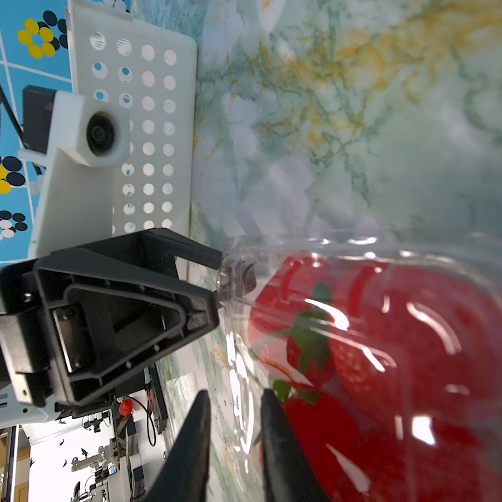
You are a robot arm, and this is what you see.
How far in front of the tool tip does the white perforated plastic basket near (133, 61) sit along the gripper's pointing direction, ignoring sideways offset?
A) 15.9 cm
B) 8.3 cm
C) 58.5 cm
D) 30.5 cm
A
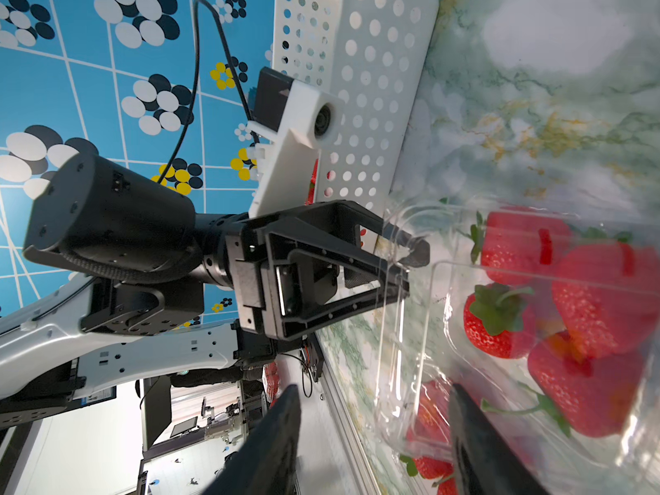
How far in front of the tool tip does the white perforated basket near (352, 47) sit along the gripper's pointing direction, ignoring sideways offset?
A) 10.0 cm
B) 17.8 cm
B
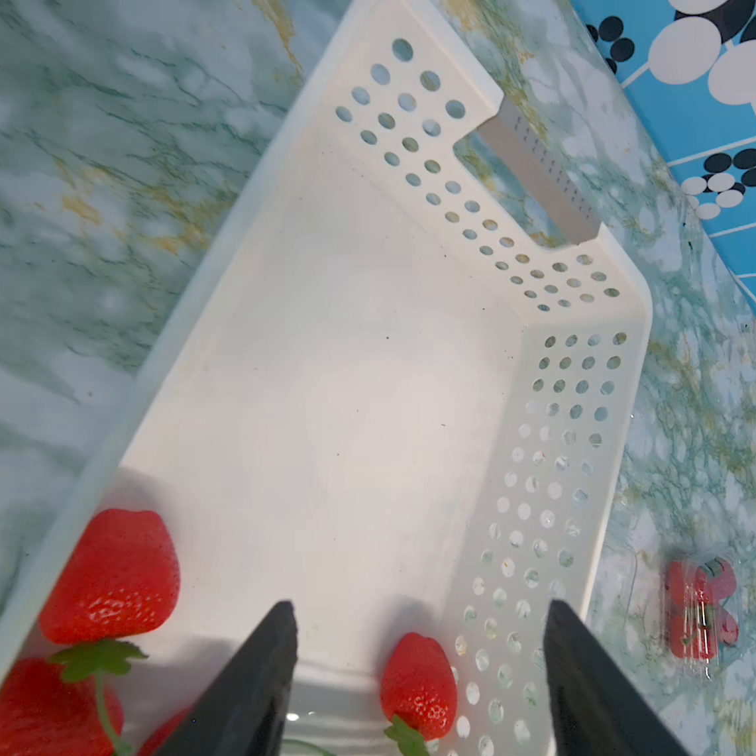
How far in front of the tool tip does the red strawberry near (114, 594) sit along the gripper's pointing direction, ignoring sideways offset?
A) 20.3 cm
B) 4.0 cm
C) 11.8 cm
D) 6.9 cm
B
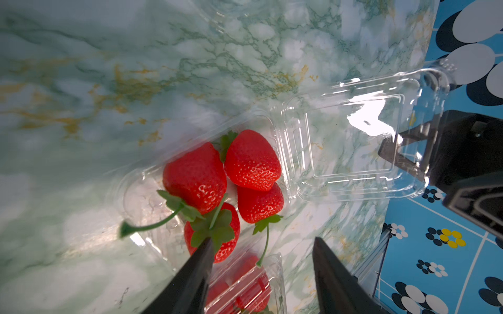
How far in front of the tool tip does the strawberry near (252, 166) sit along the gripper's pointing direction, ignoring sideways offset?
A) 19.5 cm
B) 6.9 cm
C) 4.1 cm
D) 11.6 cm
C
